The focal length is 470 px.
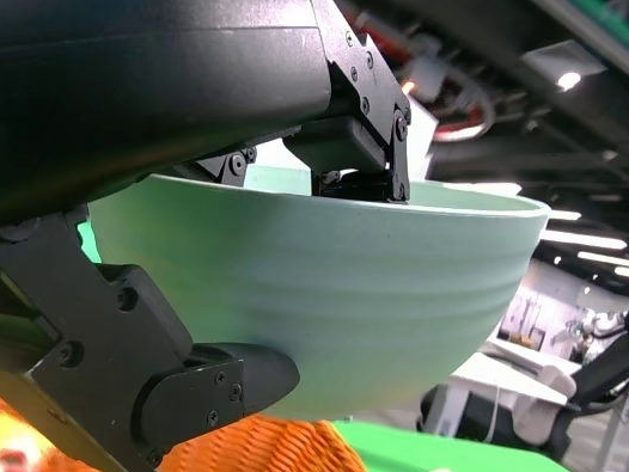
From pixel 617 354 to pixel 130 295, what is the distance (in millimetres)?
1978

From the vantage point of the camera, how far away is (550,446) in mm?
1534

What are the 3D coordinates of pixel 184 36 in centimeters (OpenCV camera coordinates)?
(-2.3, -3.6, 8.5)

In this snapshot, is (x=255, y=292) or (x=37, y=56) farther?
(x=255, y=292)

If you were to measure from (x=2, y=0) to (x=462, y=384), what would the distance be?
1126 mm

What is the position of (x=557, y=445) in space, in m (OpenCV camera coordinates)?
(0.829, 0.713, 1.528)

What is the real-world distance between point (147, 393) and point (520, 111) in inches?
190.85

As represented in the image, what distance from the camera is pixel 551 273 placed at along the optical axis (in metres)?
5.071

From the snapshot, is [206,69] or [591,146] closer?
[206,69]

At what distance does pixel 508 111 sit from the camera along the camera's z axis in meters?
4.390

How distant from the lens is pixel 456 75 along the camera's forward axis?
3959 millimetres

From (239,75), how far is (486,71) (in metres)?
4.540

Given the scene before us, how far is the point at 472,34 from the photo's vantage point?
3411 millimetres

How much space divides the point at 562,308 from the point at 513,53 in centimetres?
295.4

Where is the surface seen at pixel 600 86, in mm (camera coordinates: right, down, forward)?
(2400, -1254, 3757)

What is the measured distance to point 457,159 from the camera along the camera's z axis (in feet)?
17.610

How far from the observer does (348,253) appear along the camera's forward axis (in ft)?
0.463

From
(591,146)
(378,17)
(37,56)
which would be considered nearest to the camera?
(37,56)

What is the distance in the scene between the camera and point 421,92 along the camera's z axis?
12.520 ft

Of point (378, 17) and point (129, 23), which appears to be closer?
point (129, 23)

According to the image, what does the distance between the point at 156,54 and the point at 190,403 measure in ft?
0.262

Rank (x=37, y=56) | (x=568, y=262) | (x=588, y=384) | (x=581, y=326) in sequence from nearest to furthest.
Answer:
(x=37, y=56) < (x=588, y=384) < (x=581, y=326) < (x=568, y=262)

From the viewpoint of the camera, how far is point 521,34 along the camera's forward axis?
137.03 inches
